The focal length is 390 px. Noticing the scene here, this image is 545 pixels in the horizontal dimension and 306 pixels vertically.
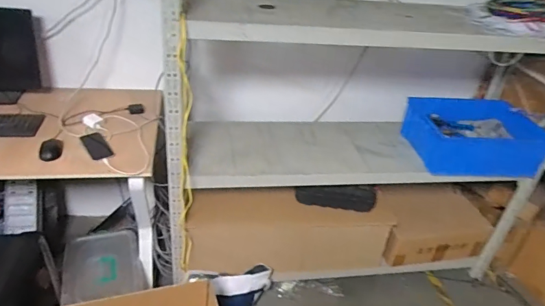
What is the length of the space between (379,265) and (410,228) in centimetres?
22.4

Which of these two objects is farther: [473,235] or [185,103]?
[473,235]

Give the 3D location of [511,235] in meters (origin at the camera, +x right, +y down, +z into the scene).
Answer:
(1.236, 0.427, 2.075)

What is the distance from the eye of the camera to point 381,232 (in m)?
1.756

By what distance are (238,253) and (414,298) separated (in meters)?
0.858

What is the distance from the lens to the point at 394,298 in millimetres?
1820

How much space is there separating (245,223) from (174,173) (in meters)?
0.418

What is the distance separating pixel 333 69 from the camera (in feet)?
6.167

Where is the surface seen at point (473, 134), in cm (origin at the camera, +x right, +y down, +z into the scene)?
(87.6, -8.3, 173.8)

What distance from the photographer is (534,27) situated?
1.290 metres

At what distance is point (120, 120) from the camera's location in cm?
150.4

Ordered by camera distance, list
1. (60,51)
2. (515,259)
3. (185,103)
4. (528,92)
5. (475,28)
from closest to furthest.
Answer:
(185,103) → (475,28) → (60,51) → (528,92) → (515,259)

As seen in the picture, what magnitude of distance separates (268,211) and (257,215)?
0.148ft

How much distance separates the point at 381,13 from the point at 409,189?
74.5 centimetres

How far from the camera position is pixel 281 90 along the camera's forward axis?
1.896m

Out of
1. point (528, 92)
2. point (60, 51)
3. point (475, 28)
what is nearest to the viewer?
point (475, 28)

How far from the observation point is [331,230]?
1.704m

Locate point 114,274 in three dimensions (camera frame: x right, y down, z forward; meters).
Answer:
(-0.603, 0.464, 1.505)

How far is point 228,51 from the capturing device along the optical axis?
5.698 feet

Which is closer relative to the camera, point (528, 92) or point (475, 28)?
point (475, 28)

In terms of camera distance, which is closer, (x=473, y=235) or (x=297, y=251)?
(x=297, y=251)

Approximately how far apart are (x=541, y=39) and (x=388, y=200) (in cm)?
79.2

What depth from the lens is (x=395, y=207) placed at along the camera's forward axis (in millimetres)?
1711
